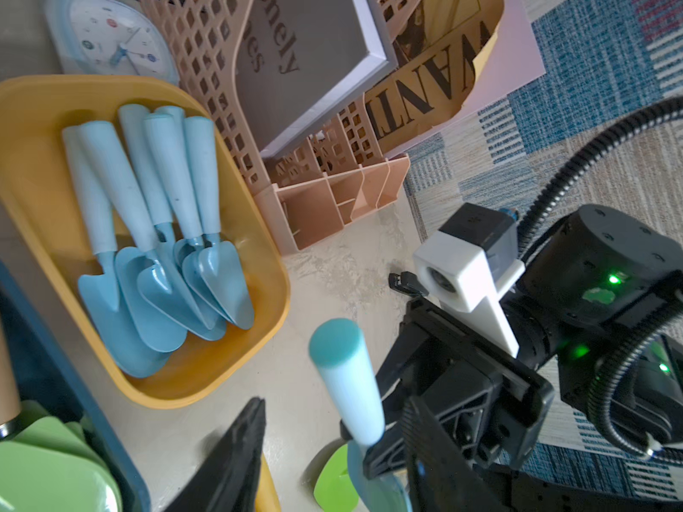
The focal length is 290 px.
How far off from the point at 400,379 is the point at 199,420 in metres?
0.204

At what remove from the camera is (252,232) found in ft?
0.992

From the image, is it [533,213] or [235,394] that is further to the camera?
[235,394]

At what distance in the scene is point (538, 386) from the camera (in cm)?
15.5

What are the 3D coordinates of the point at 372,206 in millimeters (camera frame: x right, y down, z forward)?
(52, -79, 480)

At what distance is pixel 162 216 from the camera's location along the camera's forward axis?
250 mm

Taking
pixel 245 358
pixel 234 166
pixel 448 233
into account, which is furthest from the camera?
pixel 234 166

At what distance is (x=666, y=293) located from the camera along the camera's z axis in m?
0.155

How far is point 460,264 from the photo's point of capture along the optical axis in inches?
5.11

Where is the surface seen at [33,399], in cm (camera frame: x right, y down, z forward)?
(-20.9, 9.1, 19.5)

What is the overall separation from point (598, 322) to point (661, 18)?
0.545 meters

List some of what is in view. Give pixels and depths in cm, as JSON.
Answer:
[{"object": "yellow tray", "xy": [21, 146], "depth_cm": 20.5}]

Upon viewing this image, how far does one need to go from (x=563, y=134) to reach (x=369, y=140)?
0.373 meters

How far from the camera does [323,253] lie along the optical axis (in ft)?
1.429

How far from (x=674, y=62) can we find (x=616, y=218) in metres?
0.486

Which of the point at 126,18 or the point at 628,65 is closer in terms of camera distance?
the point at 126,18

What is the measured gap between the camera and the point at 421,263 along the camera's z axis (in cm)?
14.3

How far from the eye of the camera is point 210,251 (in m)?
0.273
